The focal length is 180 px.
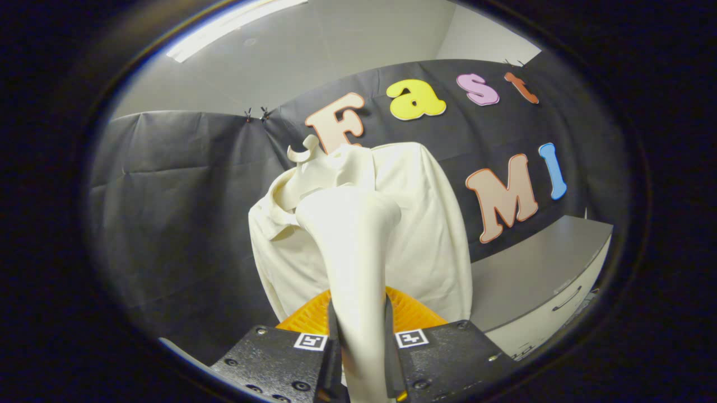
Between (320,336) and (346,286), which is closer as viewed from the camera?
(320,336)

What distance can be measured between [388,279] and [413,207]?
0.137m

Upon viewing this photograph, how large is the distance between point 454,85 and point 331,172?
76.1cm

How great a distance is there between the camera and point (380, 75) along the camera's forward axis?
2.039 feet

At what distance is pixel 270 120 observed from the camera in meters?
0.758

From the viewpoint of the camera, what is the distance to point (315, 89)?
0.696 metres

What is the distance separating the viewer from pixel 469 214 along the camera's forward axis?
1.975 ft

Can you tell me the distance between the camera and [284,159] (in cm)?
74.9

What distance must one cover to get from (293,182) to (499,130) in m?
0.795

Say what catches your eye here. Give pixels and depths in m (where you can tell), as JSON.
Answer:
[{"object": "grey-topped cabinet", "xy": [538, 263]}, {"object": "cream garment steamer", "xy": [352, 252]}, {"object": "collar", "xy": [283, 201], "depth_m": 0.319}, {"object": "ceiling light strip", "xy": [224, 25]}, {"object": "cream collared shirt", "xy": [431, 224], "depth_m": 0.258}]

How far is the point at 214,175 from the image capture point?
0.481 metres

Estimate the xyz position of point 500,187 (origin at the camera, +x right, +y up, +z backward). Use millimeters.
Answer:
(537, 83, -555)

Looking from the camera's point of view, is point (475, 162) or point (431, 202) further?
point (475, 162)

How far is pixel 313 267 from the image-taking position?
0.298 m

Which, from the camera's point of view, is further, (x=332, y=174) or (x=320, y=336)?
(x=332, y=174)

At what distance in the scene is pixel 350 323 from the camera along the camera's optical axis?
88mm

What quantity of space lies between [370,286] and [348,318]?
2.8 centimetres

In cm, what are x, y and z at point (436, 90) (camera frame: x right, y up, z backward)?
(31.3, 56.5, -57.1)
